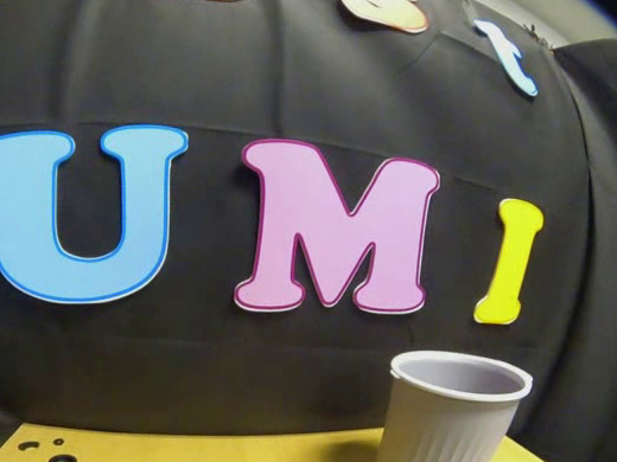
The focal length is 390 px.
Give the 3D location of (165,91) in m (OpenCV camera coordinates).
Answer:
(-0.172, -0.226, 0.469)

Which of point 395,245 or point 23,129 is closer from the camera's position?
point 23,129

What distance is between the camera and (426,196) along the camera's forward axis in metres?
0.60

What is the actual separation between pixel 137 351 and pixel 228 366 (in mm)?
140

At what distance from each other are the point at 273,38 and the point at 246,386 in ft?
1.99

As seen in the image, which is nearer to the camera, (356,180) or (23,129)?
(23,129)

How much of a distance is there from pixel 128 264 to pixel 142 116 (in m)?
0.23

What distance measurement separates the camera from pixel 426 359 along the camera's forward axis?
536 millimetres

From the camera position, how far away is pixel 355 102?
559 millimetres

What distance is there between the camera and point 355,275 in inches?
22.15

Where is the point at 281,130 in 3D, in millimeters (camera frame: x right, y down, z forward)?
(-27, -159, 521)

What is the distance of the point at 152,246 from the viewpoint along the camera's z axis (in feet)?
1.50

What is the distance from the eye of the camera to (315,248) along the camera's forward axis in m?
0.54

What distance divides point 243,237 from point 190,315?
0.477 ft

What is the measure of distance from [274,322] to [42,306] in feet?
1.11

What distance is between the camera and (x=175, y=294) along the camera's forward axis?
0.49 metres

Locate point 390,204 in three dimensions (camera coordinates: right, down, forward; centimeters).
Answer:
(12.7, -5.0, 57.4)

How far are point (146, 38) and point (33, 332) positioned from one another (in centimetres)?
52.8

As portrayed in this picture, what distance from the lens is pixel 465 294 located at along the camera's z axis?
0.64m

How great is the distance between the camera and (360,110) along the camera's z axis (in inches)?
22.08
